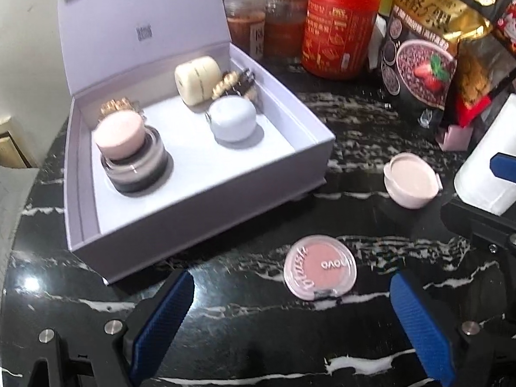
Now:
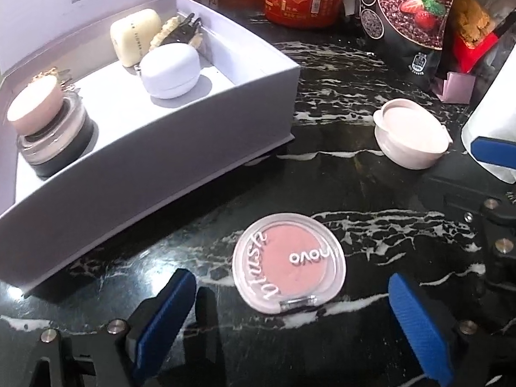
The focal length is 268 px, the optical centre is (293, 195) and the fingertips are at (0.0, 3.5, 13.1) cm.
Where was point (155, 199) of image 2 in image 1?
[225, 222]
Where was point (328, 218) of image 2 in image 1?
[346, 240]
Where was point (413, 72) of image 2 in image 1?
[421, 125]
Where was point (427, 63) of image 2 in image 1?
[432, 118]
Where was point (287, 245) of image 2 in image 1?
[320, 256]
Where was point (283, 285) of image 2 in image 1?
[316, 281]
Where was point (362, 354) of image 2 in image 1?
[364, 332]
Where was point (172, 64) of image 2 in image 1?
[236, 117]
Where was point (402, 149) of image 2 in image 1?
[402, 194]
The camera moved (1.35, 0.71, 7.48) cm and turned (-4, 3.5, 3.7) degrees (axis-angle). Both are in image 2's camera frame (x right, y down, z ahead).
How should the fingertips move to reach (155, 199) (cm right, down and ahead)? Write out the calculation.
Same point in image 1: (225, 222)
Lens distortion: too large to triangulate
Estimated depth ≈ 13.7 cm
Right of the camera ≈ -7.8 cm
Down from the camera ≈ 0.2 cm
From the fingertips = (right, down, depth) − fingertips = (-7.8, 0.2, 13.7) − (0.0, 3.5, 13.1) = (-7.8, -3.3, 0.6) cm
Would the fingertips close on that exact spot? no
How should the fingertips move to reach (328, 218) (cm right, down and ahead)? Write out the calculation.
Same point in image 1: (346, 240)
Lens distortion: small
Corrected for the turn = (346, 240) rotated by (4, -3.5, -3.7) degrees = (331, 218)
Shift in x = 331 − 328 = 3 px, too small to triangulate
Estimated depth ≈ 15.4 cm
Right of the camera = (x − centre x) × depth / focal length = (328 − 293) × 15.4 / 268 = 2.0 cm
Down from the camera = (y − centre y) × depth / focal length = (218 − 195) × 15.4 / 268 = 1.3 cm
From the fingertips = (right, down, depth) − fingertips = (2.0, 1.3, 15.4) − (0.0, 3.5, 13.1) = (2.0, -2.2, 2.3) cm
Would the fingertips close on that exact spot? no
